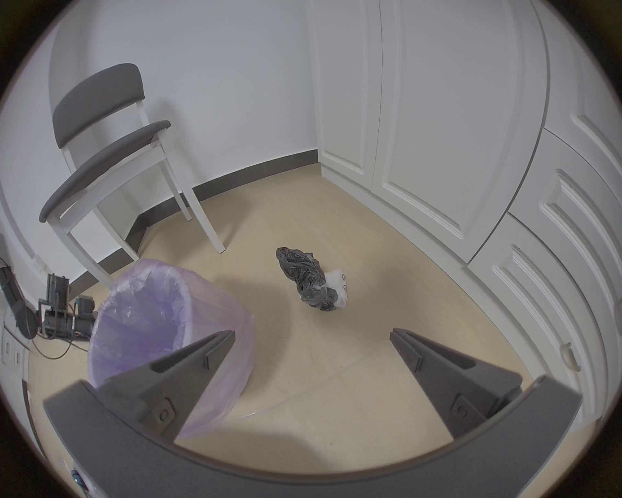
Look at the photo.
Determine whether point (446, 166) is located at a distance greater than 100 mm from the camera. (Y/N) Y
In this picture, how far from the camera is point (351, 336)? Around 346 mm.
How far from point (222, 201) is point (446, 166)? Just about 940 mm.
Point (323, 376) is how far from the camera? 293 mm or so.
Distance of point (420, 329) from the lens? 332 mm.
